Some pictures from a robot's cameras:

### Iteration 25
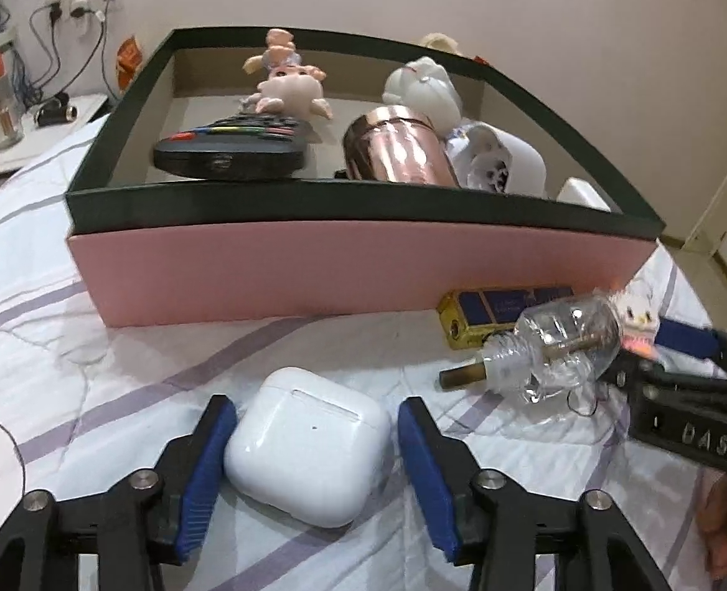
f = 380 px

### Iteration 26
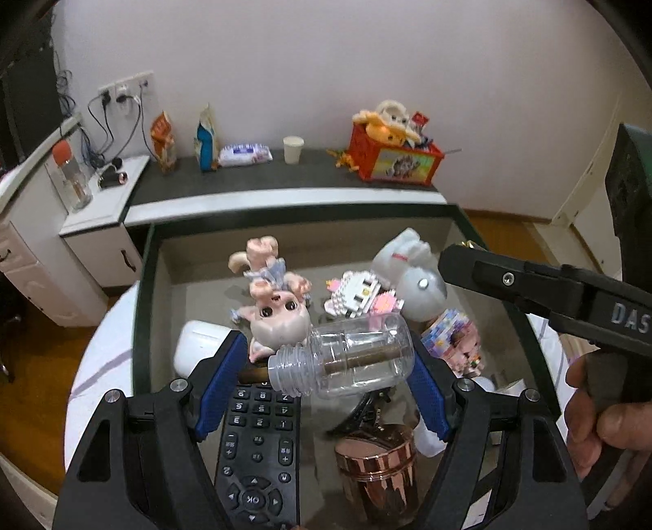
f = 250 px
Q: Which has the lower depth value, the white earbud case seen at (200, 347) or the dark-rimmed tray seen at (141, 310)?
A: the dark-rimmed tray
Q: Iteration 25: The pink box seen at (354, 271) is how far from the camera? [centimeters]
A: 13.1 cm
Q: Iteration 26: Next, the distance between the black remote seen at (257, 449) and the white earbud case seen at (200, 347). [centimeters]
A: 7.5 cm
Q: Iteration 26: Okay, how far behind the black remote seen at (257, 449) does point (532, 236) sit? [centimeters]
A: 162.1 cm
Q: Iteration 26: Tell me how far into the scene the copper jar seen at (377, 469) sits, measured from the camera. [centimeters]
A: 9.2 cm
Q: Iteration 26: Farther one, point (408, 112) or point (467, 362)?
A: point (408, 112)
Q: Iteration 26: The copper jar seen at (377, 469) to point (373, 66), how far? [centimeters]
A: 107.8 cm
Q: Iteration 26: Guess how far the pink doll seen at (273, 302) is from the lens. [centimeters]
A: 15.1 cm
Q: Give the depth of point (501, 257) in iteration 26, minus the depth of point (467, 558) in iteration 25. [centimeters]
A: 2.1 cm
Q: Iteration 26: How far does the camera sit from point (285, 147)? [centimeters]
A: 82.7 cm
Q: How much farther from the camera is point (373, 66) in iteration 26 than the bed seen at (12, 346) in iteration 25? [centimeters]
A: 61.5 cm
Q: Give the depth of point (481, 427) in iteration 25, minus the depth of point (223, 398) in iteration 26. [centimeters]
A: 4.9 cm
